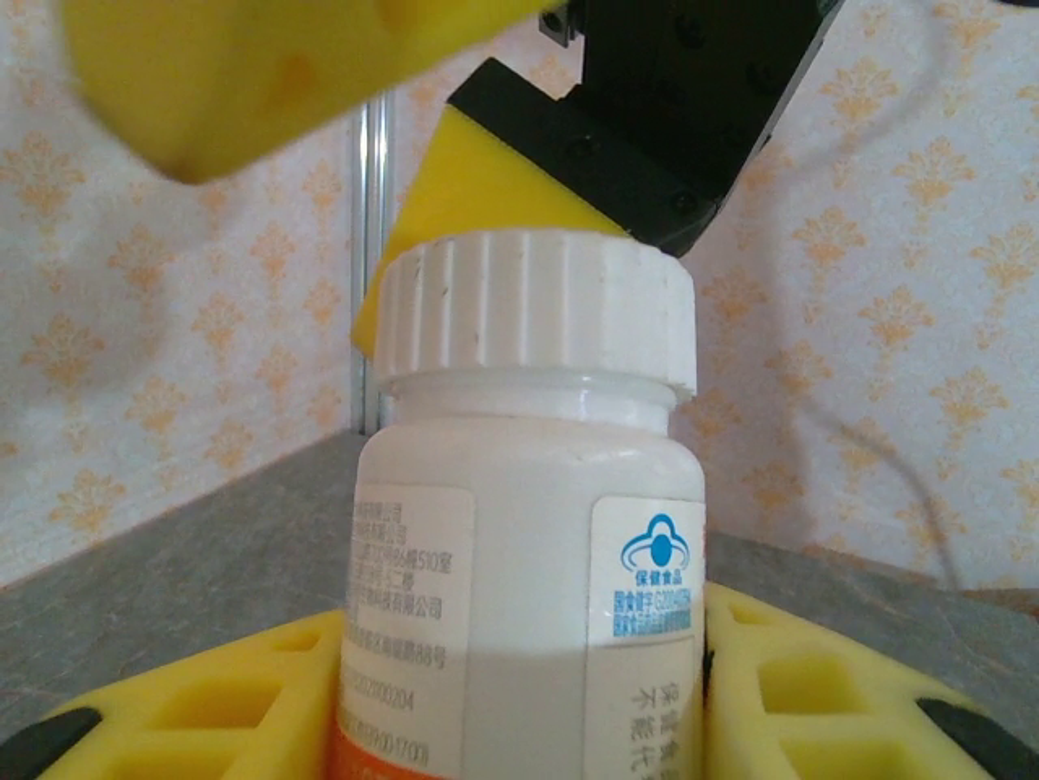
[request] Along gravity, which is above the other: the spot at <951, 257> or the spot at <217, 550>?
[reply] The spot at <951, 257>.
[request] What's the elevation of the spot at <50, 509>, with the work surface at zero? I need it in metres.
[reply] 0.042m.
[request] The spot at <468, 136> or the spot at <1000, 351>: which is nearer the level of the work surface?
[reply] The spot at <1000, 351>.
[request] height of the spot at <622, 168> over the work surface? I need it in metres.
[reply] 0.308m.
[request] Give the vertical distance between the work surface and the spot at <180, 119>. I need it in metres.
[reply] 0.305m.
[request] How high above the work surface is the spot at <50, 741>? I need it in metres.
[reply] 0.253m.
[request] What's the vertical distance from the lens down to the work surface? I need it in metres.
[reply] 0.302m.
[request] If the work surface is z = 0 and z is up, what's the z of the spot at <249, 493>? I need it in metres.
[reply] 0.000m.
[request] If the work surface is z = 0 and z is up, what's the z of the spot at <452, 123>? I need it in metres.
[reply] 0.314m.
